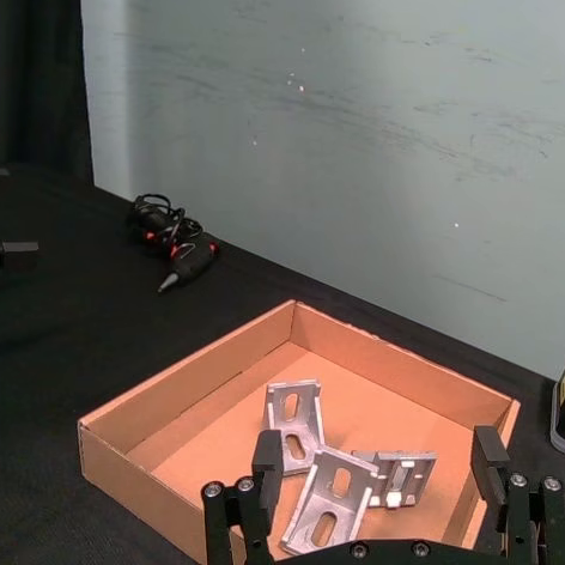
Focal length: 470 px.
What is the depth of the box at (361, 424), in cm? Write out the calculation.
Real size ≈ 26.8 cm
Edges: (80, 441), (516, 416)
Size in the image = sqrt((516 - 80)^2 + (441 - 416)^2) = 437 px
Depth = focal length * real size / size in the image = 470 * 26.8 / 437 = 28.8 cm
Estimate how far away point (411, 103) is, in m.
0.710
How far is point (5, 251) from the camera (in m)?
0.278
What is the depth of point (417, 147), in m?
0.725
